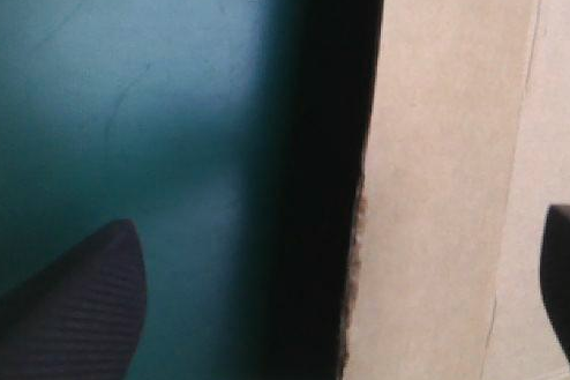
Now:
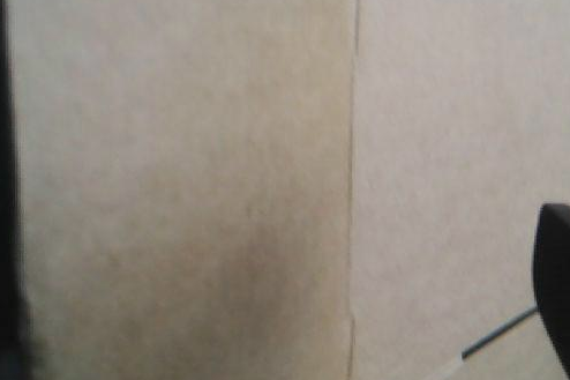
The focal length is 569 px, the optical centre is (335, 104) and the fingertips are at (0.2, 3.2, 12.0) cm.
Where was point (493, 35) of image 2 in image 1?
out of view
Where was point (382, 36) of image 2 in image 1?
[542, 82]
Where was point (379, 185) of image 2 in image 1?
[527, 197]
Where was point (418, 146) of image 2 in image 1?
[560, 172]
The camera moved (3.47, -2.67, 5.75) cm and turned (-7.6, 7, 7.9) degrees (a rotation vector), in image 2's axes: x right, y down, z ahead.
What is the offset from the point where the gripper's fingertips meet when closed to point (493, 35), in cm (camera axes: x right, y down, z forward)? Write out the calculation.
In image 1: out of view, so can't triangulate
Depth by eye ≈ 19.4 cm
Right of the camera = (x − centre x) × depth / focal length = (493 − 335) × 19.4 / 569 = 5.4 cm
Down from the camera = (y − centre y) × depth / focal length = (35 − 104) × 19.4 / 569 = -2.4 cm
From the fingertips = (right, down, depth) − fingertips = (5.4, -2.4, 19.4) − (0.2, 3.2, 12.0) = (5.2, -5.6, 7.4) cm
If I closed now, would that point be between the fingertips? no
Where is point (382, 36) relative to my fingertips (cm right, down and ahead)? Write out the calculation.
In image 1: (542, 82)
Lens distortion: small
Corrected for the turn = (542, 82) rotated by (7.6, -7, -7.9) degrees = (459, -15)
Parallax in x = 459 − 382 = 77 px
Pixels from centre = 459 − 335 = 124 px
Depth = (focal length × move right − pixels from centre × move ahead) / parallax = (569 × 3.47 − 124 × 5.75) / 77 = (1974.43 − 713) / 77 = 1261.43 / 77 = 16.4 cm
Right of the camera = (x − centre x) × depth / focal length = (382 − 335) × 16.4 / 569 = 1.4 cm
Down from the camera = (y − centre y) × depth / focal length = (36 − 104) × 16.4 / 569 = -2.0 cm
From the fingertips = (right, down, depth) − fingertips = (1.4, -2.0, 16.4) − (0.2, 3.2, 12.0) = (1.2, -5.2, 4.4) cm
If I closed now, would that point be between the fingertips? no
